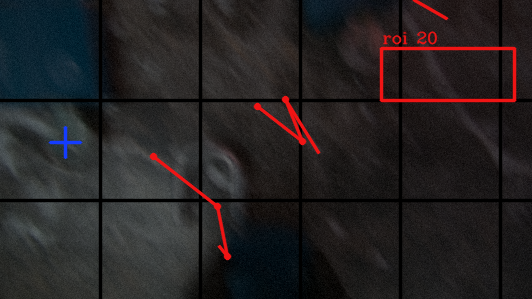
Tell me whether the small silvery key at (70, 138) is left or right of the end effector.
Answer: left
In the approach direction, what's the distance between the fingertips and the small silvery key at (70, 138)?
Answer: 0.014 m
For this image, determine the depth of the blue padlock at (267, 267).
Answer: 0.082 m
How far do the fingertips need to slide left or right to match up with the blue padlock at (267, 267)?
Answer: right 0.002 m
